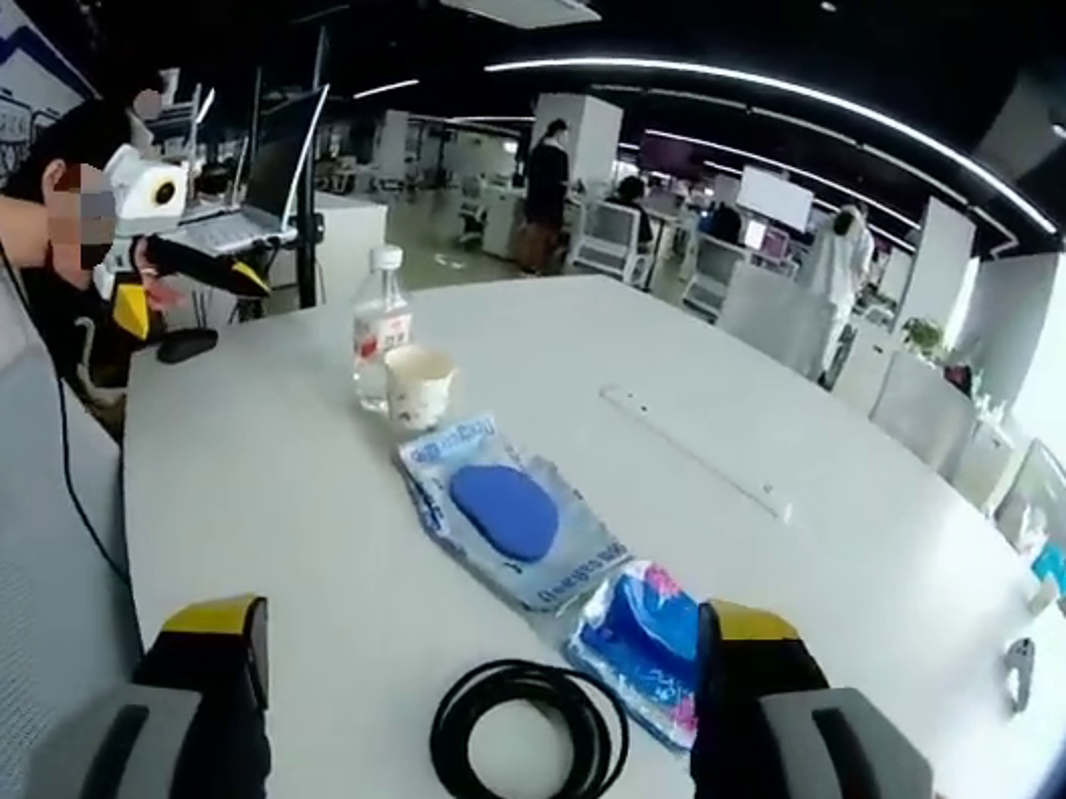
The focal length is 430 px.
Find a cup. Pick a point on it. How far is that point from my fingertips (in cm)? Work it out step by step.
Where the fingertips would meet: at (512, 594), depth ~ 12.8 cm
Cup: at (418, 372), depth ~ 39.7 cm
Forward = object depth - fingertip depth = 39.7 - 12.8 = 26.9 cm
Right of the fingertips ~ -6.6 cm
Down from the fingertips ~ -10.1 cm
Total distance = sqrt(forward**2 + right**2 + down**2) = sqrt(26.9**2 + (-6.6)**2 + (-10.1)**2) = 29.5 cm
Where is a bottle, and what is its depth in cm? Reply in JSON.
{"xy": [382, 311], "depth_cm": 40.1}
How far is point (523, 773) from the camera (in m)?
0.185
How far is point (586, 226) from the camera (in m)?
2.840
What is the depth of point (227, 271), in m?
0.328
